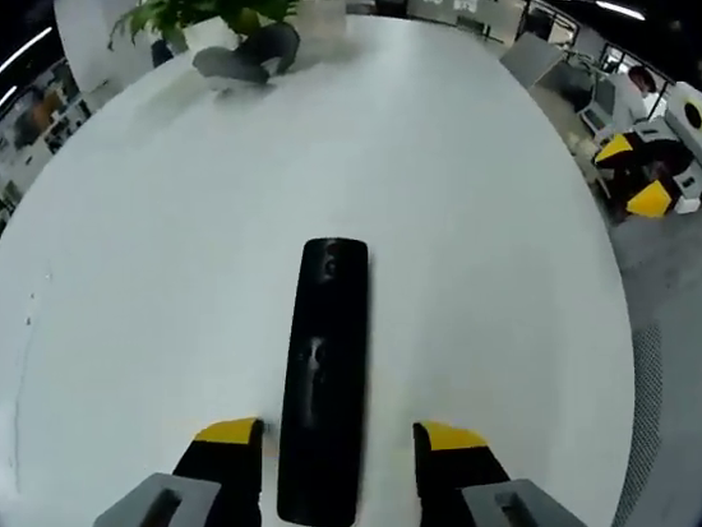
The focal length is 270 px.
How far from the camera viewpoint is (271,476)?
99 millimetres

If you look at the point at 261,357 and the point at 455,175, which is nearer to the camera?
the point at 261,357

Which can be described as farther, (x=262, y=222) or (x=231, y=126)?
(x=231, y=126)

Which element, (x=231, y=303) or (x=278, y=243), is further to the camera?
(x=278, y=243)

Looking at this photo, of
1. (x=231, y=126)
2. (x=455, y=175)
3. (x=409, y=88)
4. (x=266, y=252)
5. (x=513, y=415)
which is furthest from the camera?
(x=409, y=88)

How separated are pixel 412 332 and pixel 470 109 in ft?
1.00

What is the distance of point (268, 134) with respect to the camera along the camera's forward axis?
0.775ft

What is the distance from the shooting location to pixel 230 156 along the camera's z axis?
22.0cm

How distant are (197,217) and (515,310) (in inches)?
9.25

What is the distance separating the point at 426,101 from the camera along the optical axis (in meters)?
0.28

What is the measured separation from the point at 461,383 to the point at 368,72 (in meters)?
0.41

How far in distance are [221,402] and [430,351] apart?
0.12m

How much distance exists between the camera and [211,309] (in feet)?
0.48

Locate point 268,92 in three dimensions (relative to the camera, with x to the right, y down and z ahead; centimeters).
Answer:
(-10.6, -23.0, 29.5)

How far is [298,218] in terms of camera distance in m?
0.18

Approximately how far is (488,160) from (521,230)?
86 millimetres

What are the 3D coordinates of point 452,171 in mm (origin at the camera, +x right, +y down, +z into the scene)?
(87, -80, 212)

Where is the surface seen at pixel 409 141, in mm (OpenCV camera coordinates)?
(55, -116, 232)

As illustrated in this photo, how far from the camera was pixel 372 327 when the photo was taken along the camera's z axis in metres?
0.14

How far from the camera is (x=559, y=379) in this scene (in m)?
0.12

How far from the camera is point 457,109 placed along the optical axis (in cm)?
28.1

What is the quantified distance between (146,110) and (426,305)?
1.793 ft

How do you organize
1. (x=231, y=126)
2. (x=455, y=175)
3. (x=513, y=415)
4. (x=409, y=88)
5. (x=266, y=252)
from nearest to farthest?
(x=513, y=415)
(x=266, y=252)
(x=455, y=175)
(x=231, y=126)
(x=409, y=88)
